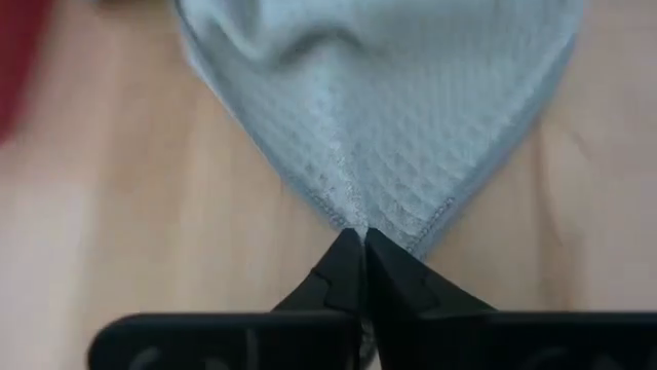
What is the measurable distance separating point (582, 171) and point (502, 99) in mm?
38

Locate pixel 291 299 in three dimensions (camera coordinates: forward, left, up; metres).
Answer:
(0.063, 0.008, -0.021)

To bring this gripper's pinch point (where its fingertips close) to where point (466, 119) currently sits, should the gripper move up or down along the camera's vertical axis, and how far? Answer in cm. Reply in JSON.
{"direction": "up", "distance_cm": 4.5}

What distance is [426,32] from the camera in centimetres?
13.4

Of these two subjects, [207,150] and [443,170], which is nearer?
[443,170]

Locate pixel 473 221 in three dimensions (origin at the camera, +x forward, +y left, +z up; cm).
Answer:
(12.0, -5.2, -1.2)

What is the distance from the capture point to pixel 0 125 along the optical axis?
6.55 inches

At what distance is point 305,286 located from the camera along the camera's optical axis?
6.8 cm

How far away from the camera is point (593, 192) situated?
11.4 centimetres

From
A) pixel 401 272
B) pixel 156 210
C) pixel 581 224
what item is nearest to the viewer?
pixel 401 272

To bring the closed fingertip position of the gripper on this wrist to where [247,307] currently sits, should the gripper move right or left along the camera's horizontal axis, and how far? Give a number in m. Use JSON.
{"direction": "left", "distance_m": 0.043}

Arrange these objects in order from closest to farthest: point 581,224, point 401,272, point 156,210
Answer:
point 401,272 → point 581,224 → point 156,210

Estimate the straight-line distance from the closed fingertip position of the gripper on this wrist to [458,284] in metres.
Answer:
0.04

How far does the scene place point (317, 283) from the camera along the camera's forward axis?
6.9 centimetres

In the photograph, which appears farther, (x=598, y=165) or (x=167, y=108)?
(x=167, y=108)

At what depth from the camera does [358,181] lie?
0.420 feet

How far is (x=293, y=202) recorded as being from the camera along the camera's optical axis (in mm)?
136

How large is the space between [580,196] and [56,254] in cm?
22.0

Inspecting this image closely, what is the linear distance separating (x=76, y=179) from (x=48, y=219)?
0.075 ft

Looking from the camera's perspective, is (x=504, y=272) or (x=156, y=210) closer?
(x=504, y=272)

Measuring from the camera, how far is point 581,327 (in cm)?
3.5

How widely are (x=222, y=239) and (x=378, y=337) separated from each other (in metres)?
0.08

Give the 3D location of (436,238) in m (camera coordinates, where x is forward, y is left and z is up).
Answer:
(0.120, -0.038, -0.019)

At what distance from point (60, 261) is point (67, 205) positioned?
0.088ft

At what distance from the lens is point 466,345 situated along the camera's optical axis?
0.04m

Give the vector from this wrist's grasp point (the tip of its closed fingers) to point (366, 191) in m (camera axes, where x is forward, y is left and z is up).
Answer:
(0.017, -0.004, 0.018)

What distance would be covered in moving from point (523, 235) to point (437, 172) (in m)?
0.04
